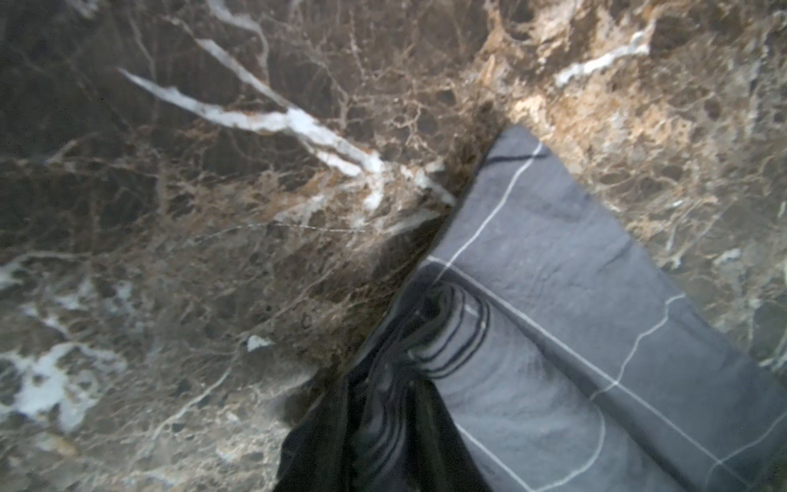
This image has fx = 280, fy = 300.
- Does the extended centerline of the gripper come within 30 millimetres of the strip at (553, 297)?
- no
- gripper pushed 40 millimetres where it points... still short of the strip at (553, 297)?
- no
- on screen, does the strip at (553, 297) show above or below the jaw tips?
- above
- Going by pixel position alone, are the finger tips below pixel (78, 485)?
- no
